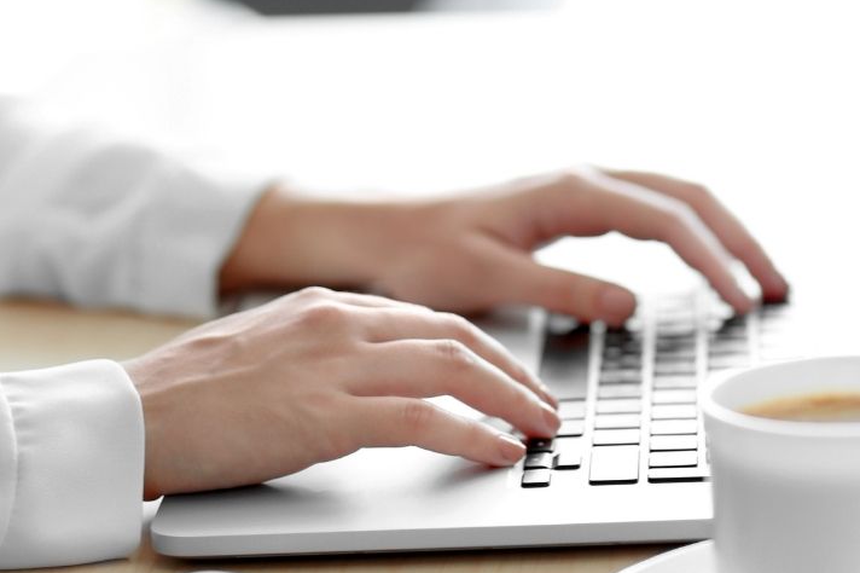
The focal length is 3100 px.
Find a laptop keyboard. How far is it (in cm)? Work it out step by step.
Location: (645, 388)
Opposite edges: (517, 472), (789, 305)
Size in the image = sqrt((789 - 517)^2 + (472 - 305)^2) = 319 px
Actual size ≈ 11.2 cm
Distance from the camera = focal length * actual size / size in the image = 3100 * 11.2 / 319 = 108.8 cm
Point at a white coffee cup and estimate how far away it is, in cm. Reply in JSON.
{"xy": [854, 503], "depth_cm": 80.5}
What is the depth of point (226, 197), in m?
1.280
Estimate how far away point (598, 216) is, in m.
1.232
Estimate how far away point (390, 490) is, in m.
0.976
